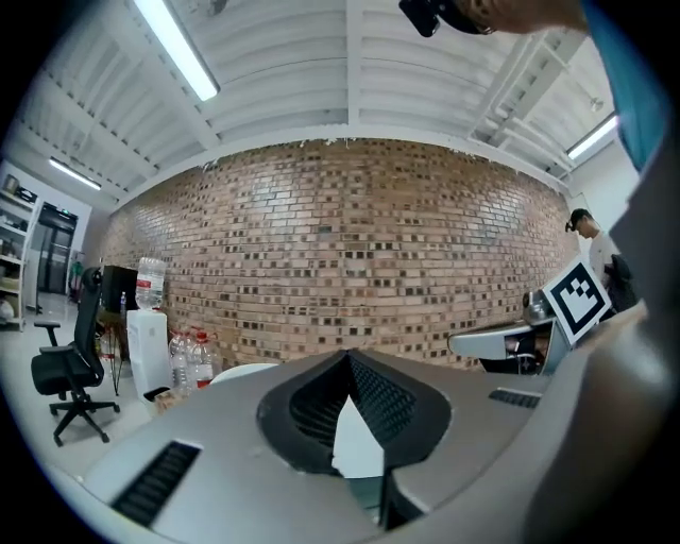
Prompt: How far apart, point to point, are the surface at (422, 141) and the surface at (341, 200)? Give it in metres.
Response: 1.10

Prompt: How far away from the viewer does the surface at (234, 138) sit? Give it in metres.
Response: 1.51

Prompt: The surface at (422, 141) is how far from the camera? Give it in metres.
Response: 1.28

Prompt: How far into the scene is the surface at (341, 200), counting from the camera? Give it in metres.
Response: 1.17

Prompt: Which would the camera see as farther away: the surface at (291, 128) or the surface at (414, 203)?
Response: surface at (291, 128)

